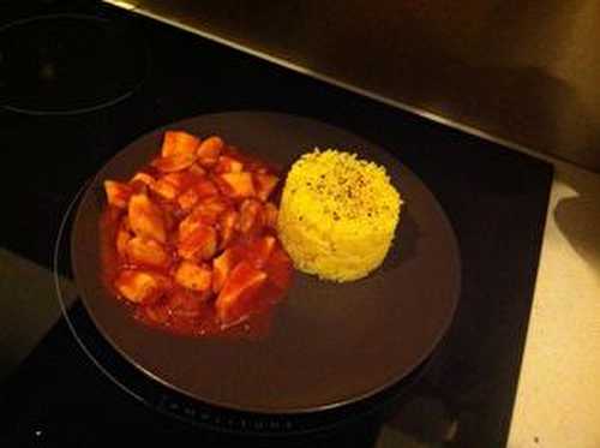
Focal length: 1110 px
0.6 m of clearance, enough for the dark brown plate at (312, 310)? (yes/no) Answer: yes
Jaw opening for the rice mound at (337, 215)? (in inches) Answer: 3.4
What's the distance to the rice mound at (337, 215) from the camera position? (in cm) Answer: 77.0
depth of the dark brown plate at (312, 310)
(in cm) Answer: 76.7
